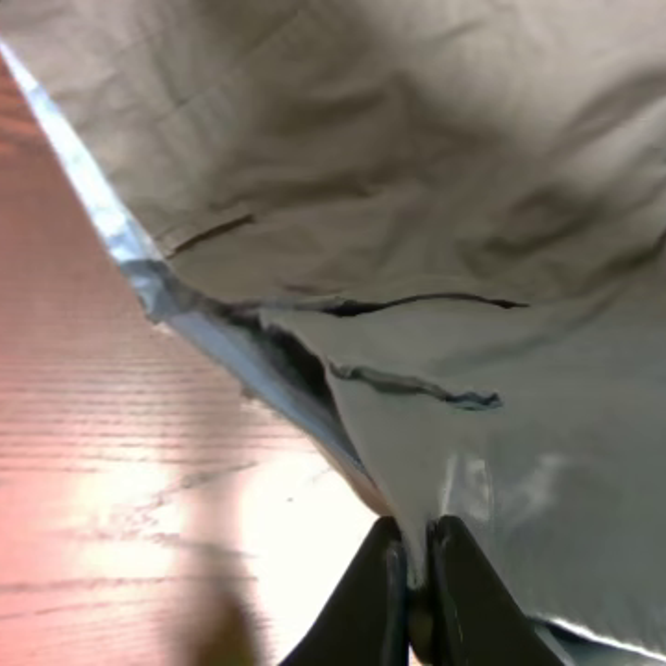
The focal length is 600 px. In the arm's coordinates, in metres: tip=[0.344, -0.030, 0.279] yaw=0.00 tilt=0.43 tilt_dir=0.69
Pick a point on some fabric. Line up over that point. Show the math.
Fabric: at (348, 123)
Going straight down, the gripper lands at: (259, 302)
Offset right in the picture ≈ 0.049 m
Offset up in the picture ≈ 0.103 m
Picture right, in the arm's axes = (cos(yaw), sin(yaw)) = (cos(0.00), sin(0.00)) = (1.000, 0.000)
Picture up, in the arm's axes = (-sin(yaw), cos(yaw)) = (0.000, 1.000)
Move = offset right × picture right + offset up × picture up = 0.049 × (1.000, 0.000) + 0.103 × (0.000, 1.000) = (0.049, 0.103) m
Goal = tip + move = (0.344, -0.030) + (0.049, 0.103) = (0.393, 0.073) m
Distance to move = √(0.049² + 0.103²) = 0.114 m
Lined up already (within 0.02 m)? 0.114 ≥ 0.02, so no
